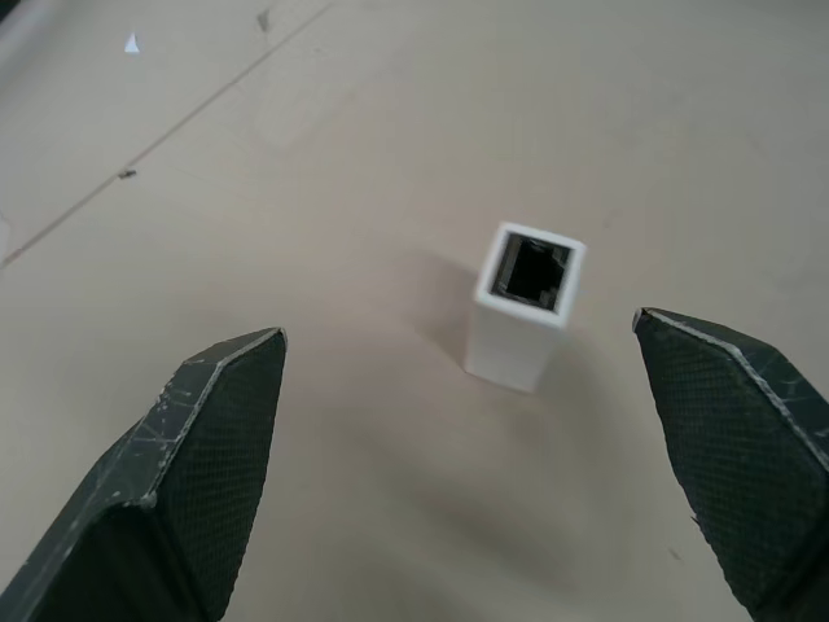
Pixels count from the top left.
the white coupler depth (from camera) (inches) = 4
